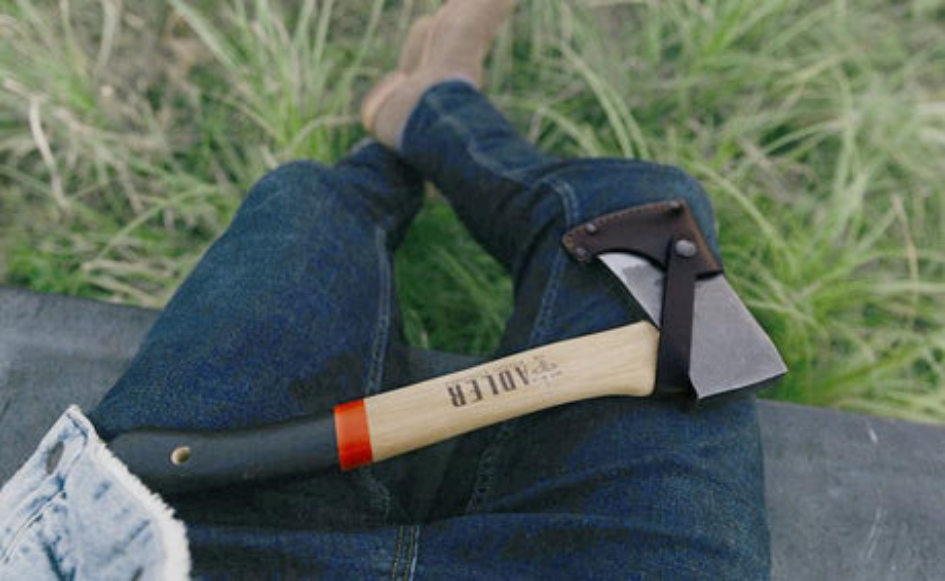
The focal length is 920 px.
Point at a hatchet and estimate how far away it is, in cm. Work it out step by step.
Position in the image: (516, 380)
Endpoints: (153, 485), (738, 300)
Size in the image = √((738 - 153)² + (485 - 300)²) = 614 px
Real size ≈ 35.3 cm
Distance from the camera = focal length × real size / size in the image = 920 × 35.3 / 614 = 52.9 cm
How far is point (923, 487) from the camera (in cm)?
65.3
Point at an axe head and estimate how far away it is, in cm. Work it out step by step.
Position in the image: (685, 298)
Endpoints: (613, 214), (754, 386)
Size in the image = √((754 - 613)² + (386 - 214)²) = 222 px
Real size ≈ 13.6 cm
Distance from the camera = focal length × real size / size in the image = 920 × 13.6 / 222 = 56.4 cm
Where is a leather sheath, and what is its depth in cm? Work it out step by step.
Position in the image: (670, 257)
Endpoints: (631, 208), (691, 389)
Size in the image = √((691 - 631)² + (389 - 208)²) = 191 px
Real size ≈ 12.0 cm
Distance from the camera = focal length × real size / size in the image = 920 × 12.0 / 191 = 57.8 cm
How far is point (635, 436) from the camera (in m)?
0.53
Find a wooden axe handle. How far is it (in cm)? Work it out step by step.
Position in the image: (397, 417)
Endpoints: (138, 475), (656, 356)
Size in the image = √((656 - 138)² + (475 - 356)²) = 531 px
Real size ≈ 28.9 cm
Distance from the camera = focal length × real size / size in the image = 920 × 28.9 / 531 = 50.1 cm
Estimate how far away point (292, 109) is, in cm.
75.7
